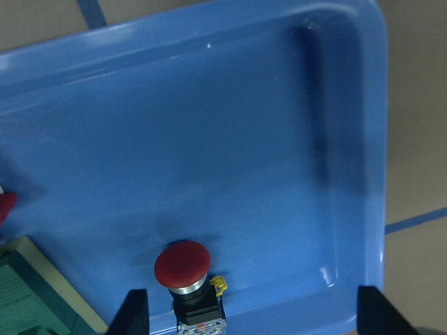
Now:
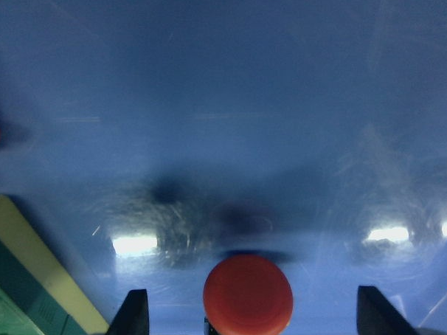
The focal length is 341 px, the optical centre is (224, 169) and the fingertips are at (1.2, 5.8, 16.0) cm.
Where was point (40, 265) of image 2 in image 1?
[52, 277]
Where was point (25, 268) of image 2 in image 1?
[43, 278]
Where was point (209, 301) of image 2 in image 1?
[157, 271]
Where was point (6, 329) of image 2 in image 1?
[37, 322]
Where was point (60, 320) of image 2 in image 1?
[72, 316]
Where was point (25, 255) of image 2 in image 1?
[42, 271]
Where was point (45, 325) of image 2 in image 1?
[62, 318]
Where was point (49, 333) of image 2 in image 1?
[66, 324]
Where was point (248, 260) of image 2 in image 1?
[178, 244]
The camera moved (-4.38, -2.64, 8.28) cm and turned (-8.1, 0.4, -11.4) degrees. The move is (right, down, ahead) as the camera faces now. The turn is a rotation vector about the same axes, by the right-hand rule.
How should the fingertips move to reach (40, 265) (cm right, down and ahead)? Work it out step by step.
In image 1: (52, 277)
Lens distortion: small
Without the rotation = (52, 277) rotated by (8.1, -0.4, 11.4) degrees = (41, 192)
Parallax in y = 192 - 265 = -73 px
Pixels from centre = 192 - 169 = 23 px
Depth = (focal length * move down - pixels from centre * move ahead) / parallax = (341 * (-2.64) - 23 * 8.28) / (-73) = (-900.24 - 190.44) / (-73) = -1090.68 / (-73) = 14.9 cm
Right of the camera = (x - centre x) * depth / focal length = (40 - 224) * 14.9 / 341 = -8.0 cm
Down from the camera = (y - centre y) * depth / focal length = (265 - 169) * 14.9 / 341 = 4.2 cm
Offset = (right, down, depth) - fingertips = (-8.0, 4.2, 14.9) - (1.2, 5.8, 16.0) = (-9.2, -1.6, -1.1) cm
Between the fingers? no
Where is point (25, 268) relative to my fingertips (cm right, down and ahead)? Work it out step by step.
In image 1: (43, 278)
Lens distortion: small
Without the rotation = (43, 278) rotated by (8.1, -0.4, 11.4) degrees = (32, 191)
Parallax in y = 191 - 268 = -77 px
Pixels from centre = 191 - 169 = 22 px
Depth = (focal length * move down - pixels from centre * move ahead) / parallax = (341 * (-2.64) - 22 * 8.28) / (-77) = (-900.24 - 182.16) / (-77) = -1082.4 / (-77) = 14.1 cm
Right of the camera = (x - centre x) * depth / focal length = (25 - 224) * 14.1 / 341 = -8.2 cm
Down from the camera = (y - centre y) * depth / focal length = (268 - 169) * 14.1 / 341 = 4.1 cm
Offset = (right, down, depth) - fingertips = (-8.2, 4.1, 14.1) - (1.2, 5.8, 16.0) = (-9.4, -1.7, -1.9) cm
Between the fingers? no
